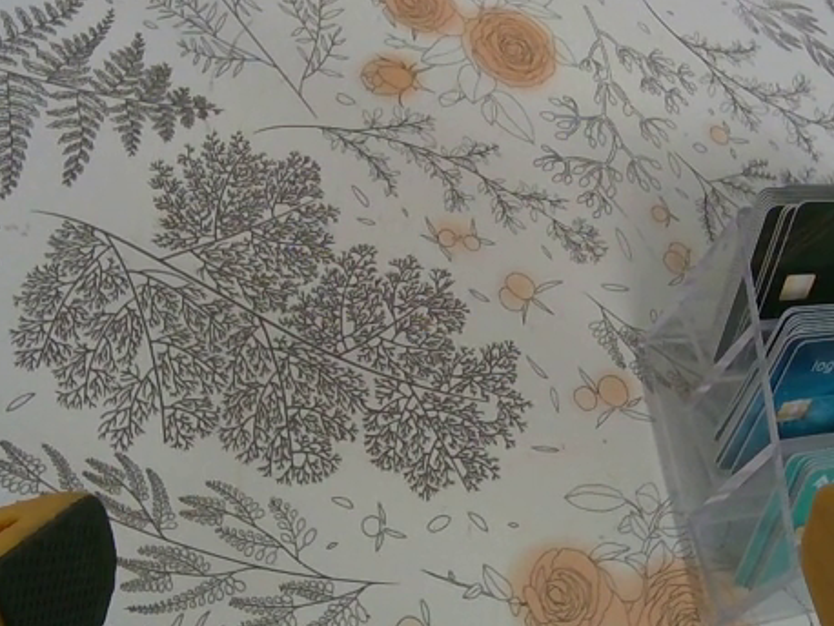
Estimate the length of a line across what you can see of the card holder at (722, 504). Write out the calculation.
Actual span ≈ 12.4 cm
Opposite edges: (704, 258), (803, 612)
Apparent span = √((803 − 704)² + (612 − 258)²) = 368 px
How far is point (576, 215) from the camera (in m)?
0.270
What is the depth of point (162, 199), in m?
0.228
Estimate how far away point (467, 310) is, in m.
0.243
